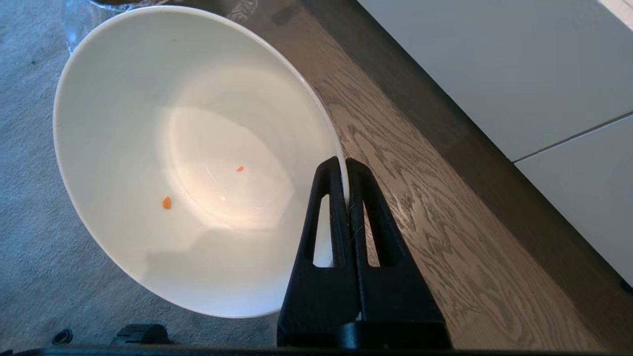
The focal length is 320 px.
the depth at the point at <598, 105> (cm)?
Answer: Roughly 38.9cm from the viewpoint.
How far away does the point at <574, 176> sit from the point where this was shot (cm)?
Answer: I'd estimate 50.1cm.
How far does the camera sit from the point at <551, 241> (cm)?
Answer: 68.5cm, roughly.
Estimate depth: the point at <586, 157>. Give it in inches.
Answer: Around 17.9in.
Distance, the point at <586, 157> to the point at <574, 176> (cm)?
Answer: approx 5.5cm
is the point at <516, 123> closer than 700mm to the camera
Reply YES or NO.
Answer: YES
